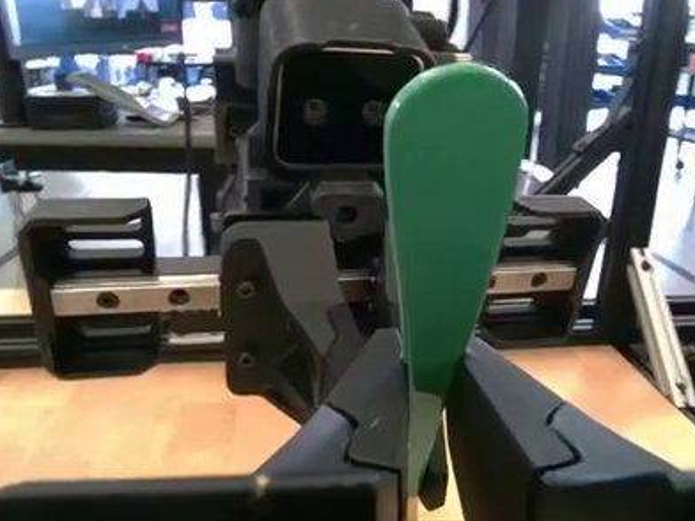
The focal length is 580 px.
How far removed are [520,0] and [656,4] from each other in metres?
3.468

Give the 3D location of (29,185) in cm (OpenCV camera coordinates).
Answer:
(-55.6, -13.2, 101.6)

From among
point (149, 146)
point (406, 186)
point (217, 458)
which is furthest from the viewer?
point (149, 146)

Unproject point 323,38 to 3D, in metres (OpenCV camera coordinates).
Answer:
(-0.007, -0.065, 0.166)

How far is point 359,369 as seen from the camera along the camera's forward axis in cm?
8.7

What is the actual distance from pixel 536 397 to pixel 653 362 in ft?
1.712

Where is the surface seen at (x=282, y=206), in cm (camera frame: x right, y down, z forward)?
(-2.2, -1.8, 19.5)

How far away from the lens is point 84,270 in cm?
18.3

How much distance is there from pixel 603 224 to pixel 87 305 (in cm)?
16.9

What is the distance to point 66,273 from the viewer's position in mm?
181

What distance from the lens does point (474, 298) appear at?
0.270ft

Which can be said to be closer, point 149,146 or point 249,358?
point 249,358

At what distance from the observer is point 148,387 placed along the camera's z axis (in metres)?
0.507

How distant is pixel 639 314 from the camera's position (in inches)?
21.36

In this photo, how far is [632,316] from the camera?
1.849 feet

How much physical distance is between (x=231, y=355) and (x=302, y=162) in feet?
0.219

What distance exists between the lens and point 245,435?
44.9 cm

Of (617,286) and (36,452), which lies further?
(617,286)

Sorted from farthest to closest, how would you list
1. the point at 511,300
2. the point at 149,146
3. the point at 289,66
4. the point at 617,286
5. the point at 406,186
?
1. the point at 149,146
2. the point at 617,286
3. the point at 511,300
4. the point at 289,66
5. the point at 406,186

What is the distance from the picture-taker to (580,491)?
0.050 metres

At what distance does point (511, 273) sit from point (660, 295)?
1.347 ft

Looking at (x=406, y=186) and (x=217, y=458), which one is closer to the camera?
(x=406, y=186)
